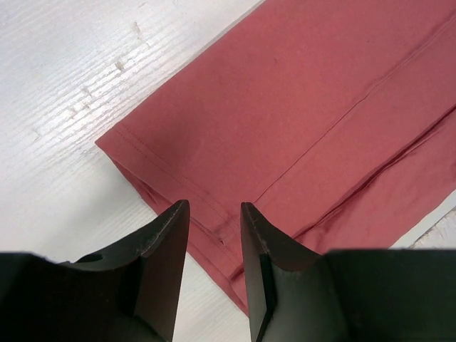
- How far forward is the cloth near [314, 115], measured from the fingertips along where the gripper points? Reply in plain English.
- The forward offset of the cloth near [314, 115] from the gripper's fingertips along the gripper's axis is 0.119 metres.
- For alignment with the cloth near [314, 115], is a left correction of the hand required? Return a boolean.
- false
